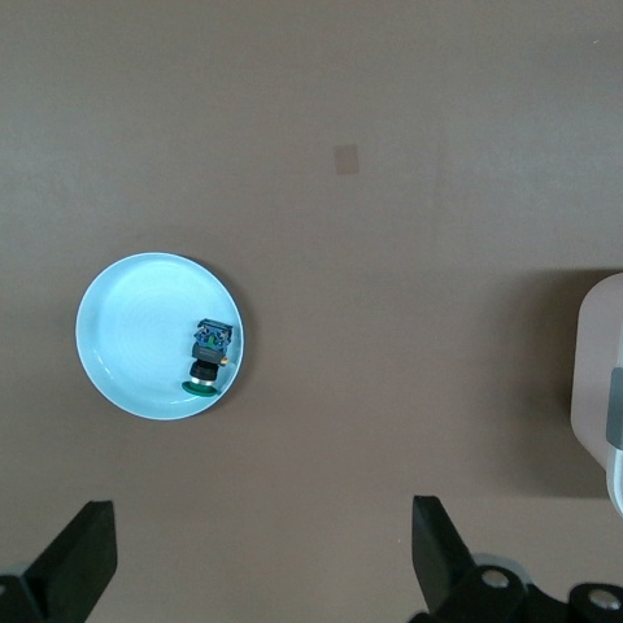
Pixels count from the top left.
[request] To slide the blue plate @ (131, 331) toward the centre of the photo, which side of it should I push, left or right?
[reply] Left
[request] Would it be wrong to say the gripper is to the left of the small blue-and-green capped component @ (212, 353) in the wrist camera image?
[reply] Yes
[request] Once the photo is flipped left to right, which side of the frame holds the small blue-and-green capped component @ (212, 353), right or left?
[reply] Right
